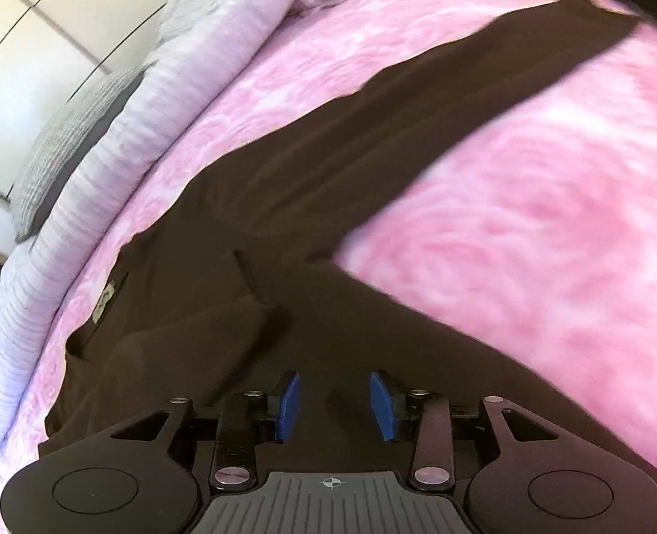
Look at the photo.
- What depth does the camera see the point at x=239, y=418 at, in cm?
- Somewhere near 8.0 cm.
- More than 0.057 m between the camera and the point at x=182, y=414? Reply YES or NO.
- YES
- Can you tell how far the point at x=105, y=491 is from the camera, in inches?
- It's 1.6 in away.
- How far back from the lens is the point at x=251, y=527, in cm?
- Roughly 4.0 cm.
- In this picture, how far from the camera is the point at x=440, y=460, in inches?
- Approximately 2.3 in.
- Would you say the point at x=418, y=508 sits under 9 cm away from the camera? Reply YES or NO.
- YES
